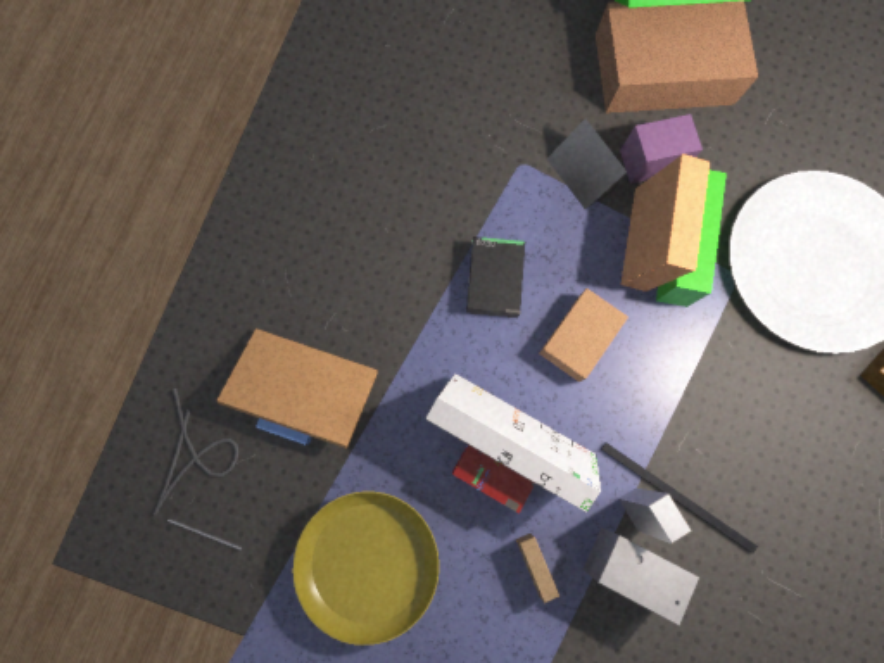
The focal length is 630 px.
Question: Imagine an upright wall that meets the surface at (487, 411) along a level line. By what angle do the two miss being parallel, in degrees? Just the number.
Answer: 24

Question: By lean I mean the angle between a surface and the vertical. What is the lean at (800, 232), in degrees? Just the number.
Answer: 90

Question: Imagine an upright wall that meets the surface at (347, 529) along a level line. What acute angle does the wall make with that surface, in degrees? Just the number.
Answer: 90

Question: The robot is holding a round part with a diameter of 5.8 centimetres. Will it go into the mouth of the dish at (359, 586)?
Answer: yep

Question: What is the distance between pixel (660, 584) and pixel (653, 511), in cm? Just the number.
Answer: 6.8

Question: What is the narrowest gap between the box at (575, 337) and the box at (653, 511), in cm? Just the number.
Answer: 11.1

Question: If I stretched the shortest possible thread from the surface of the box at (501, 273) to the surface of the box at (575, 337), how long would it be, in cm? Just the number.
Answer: 3.7

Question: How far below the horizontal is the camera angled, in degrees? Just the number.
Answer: 79

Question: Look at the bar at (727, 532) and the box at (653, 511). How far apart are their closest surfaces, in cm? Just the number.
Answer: 1.1

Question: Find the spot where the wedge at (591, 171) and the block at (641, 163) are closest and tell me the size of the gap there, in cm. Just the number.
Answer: 1.9

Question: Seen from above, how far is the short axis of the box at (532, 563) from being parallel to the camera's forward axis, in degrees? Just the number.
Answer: 68

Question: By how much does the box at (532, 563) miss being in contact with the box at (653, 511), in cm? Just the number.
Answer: 9.0

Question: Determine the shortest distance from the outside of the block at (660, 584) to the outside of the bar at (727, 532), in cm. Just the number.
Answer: 5.1

